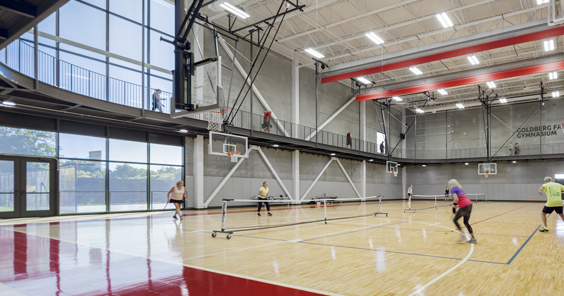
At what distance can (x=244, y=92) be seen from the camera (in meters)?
25.6

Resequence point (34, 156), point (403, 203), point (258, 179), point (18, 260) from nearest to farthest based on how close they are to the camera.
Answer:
point (18, 260) < point (34, 156) < point (258, 179) < point (403, 203)

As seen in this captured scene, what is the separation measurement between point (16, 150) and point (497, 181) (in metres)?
46.3

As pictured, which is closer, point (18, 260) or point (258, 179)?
point (18, 260)

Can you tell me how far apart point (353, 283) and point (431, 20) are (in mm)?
22529

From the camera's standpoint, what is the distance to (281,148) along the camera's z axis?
29.1 m

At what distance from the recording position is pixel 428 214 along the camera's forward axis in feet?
63.8

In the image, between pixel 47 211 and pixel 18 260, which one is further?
pixel 47 211

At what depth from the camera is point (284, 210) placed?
23.4m

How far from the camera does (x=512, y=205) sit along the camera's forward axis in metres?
31.1

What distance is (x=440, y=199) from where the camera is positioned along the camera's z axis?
4503cm

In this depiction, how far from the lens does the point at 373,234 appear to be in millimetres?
11022

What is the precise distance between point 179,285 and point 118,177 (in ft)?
55.2

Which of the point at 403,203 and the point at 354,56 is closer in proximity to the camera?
the point at 354,56

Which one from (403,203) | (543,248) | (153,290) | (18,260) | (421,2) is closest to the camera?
(153,290)

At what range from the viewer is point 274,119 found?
88.7 ft

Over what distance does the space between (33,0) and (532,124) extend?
47550mm

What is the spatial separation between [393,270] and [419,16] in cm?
2077

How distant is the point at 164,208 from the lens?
22033 millimetres

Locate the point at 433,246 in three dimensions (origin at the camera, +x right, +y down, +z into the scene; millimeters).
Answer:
(3737, 2435, 8682)

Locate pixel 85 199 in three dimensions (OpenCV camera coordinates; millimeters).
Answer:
(-10449, 2735, 18747)

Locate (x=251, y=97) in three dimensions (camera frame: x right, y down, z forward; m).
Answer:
(-2.07, -3.48, 23.96)

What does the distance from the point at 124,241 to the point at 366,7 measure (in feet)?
63.2
